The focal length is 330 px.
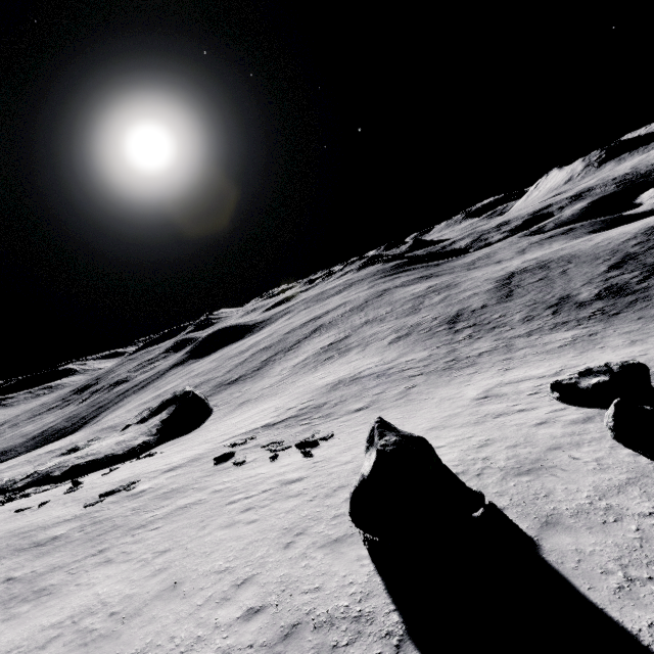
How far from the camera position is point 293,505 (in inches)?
430

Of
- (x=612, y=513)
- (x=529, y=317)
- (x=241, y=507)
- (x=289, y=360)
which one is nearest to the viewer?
(x=612, y=513)

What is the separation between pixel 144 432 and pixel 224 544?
38.3 m

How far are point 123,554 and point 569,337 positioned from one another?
3143 cm

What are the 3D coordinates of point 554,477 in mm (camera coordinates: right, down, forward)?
(6138, 4069, 8828)

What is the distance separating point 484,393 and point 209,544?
1574 cm

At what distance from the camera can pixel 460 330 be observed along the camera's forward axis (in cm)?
3800

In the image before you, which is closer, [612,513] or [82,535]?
[612,513]

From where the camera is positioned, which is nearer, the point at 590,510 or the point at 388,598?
the point at 388,598

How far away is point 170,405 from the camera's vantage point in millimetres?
50562

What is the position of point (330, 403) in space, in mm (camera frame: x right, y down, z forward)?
(289, 6159, 26453)

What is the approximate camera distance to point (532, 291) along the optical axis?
137 feet

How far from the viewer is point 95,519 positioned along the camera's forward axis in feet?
49.6

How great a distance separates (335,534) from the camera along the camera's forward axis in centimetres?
868

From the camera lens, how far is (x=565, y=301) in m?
35.0

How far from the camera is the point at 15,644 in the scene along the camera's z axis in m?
7.99

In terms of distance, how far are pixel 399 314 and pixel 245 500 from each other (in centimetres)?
4981

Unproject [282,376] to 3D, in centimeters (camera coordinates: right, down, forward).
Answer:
(-737, 822, 5422)

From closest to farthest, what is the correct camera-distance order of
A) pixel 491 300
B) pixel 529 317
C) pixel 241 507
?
pixel 241 507, pixel 529 317, pixel 491 300

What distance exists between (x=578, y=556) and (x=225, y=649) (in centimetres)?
690

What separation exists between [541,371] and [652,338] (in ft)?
28.4

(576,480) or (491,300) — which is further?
(491,300)

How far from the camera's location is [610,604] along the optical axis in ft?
17.0
